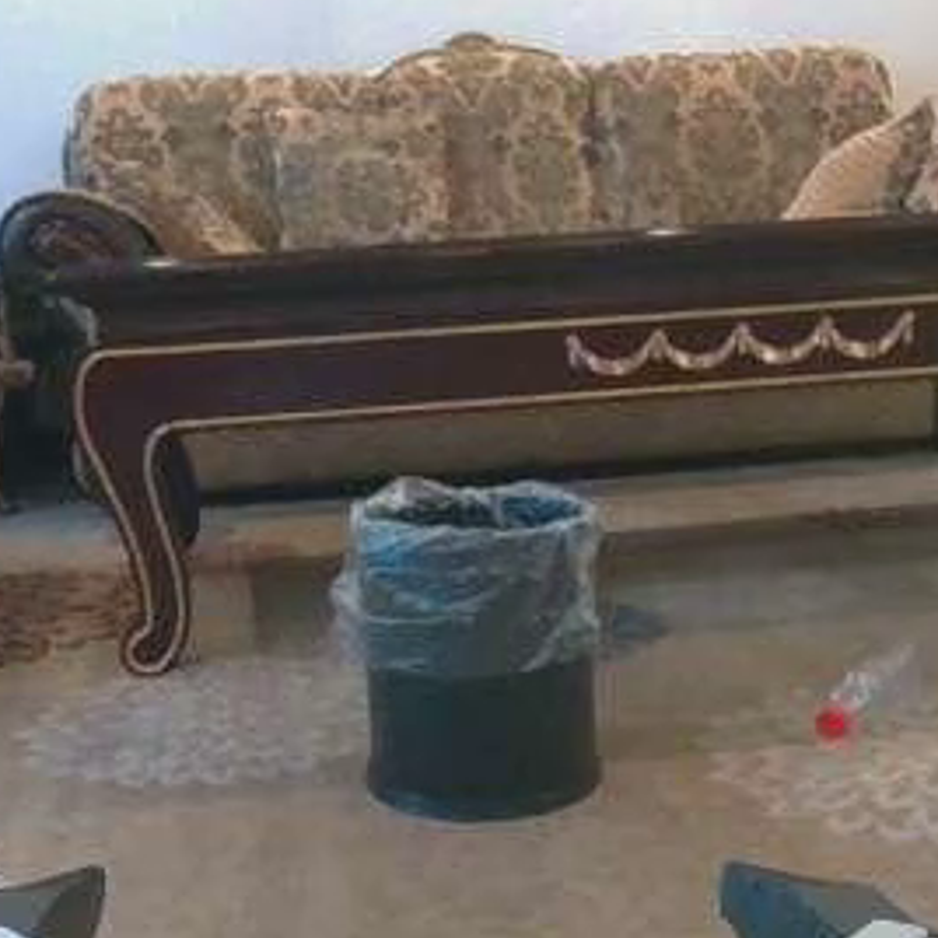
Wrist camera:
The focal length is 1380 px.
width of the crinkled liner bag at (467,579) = 0.2 meters
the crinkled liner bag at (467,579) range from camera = 1.2 meters
